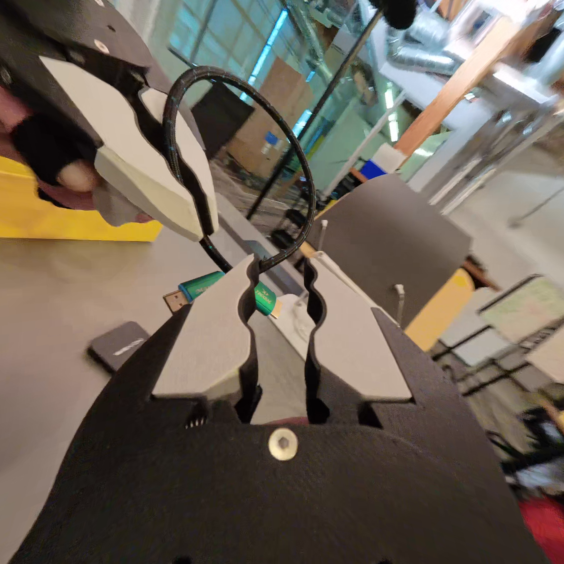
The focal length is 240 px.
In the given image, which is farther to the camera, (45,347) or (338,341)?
(45,347)

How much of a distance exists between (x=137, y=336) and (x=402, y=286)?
1.501ft

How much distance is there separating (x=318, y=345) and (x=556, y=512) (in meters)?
2.97

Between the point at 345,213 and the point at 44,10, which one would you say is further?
the point at 345,213

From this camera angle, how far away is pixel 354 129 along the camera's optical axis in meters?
4.57

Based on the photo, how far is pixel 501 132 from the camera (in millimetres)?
2743

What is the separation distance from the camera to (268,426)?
53 mm

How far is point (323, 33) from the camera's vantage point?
14.574 ft

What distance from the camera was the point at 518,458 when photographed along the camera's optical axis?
1795mm

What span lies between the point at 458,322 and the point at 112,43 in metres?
4.90

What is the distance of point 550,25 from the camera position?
2167 millimetres

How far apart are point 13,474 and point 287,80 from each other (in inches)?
166.42

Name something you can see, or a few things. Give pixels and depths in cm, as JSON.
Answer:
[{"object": "switch", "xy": [117, 345], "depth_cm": 28.1}]

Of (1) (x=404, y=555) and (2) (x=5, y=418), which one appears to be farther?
(2) (x=5, y=418)

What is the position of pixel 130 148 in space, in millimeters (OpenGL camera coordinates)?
(-70, 62, -110)

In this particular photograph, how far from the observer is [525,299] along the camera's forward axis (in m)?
1.20

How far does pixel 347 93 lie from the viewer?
15.042 feet

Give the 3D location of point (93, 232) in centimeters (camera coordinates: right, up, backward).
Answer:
(-29.2, 7.7, -36.7)
